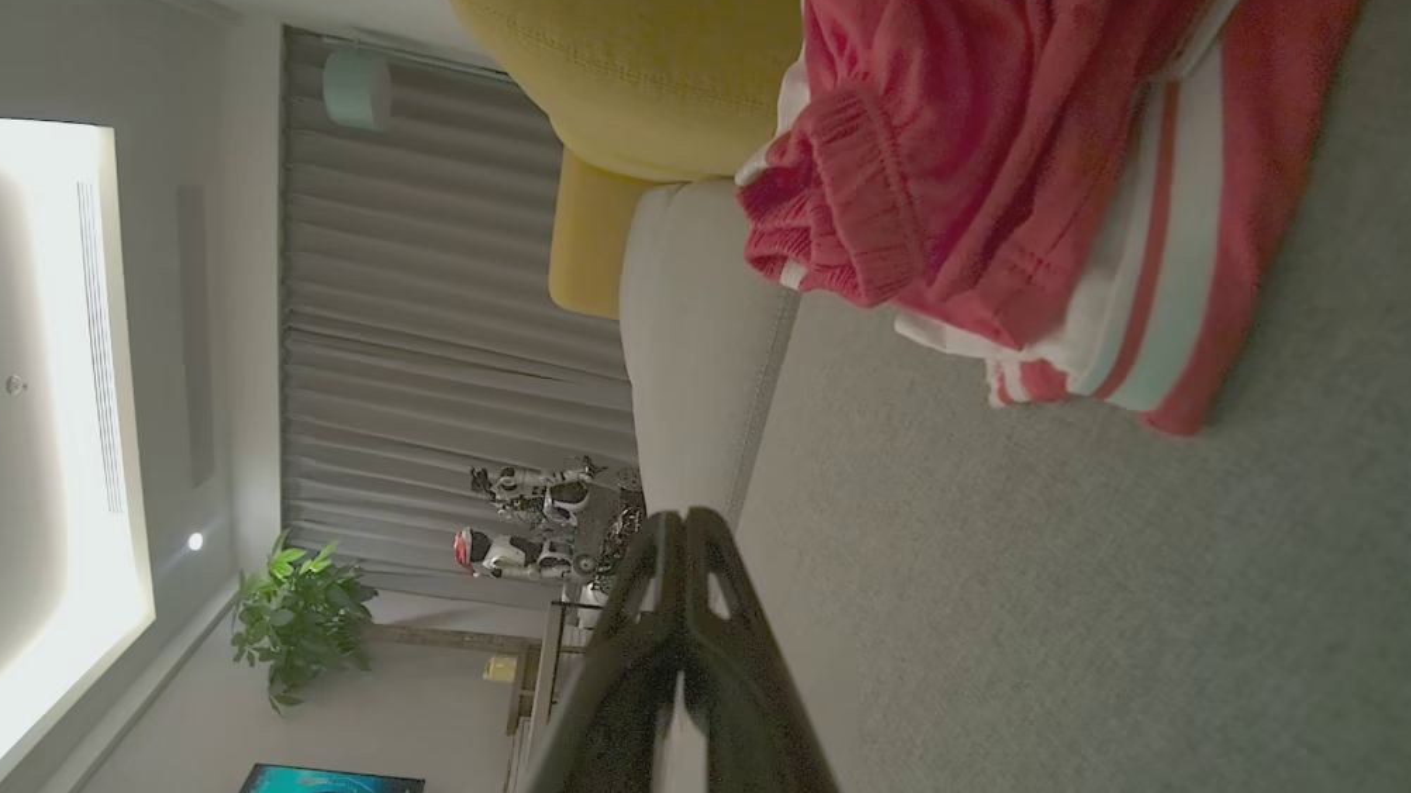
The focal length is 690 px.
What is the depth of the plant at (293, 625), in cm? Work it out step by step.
Real size ≈ 70.8 cm
Edge pixels: (246, 663), (360, 573)
Size in the image = √((360 - 246)² + (663 - 573)²) = 145 px
Distance = focal length · real size / size in the image = 690 · 70.8 / 145 = 336.9 cm
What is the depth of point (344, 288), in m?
3.725
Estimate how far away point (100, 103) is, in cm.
260.0
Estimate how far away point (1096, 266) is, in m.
0.151
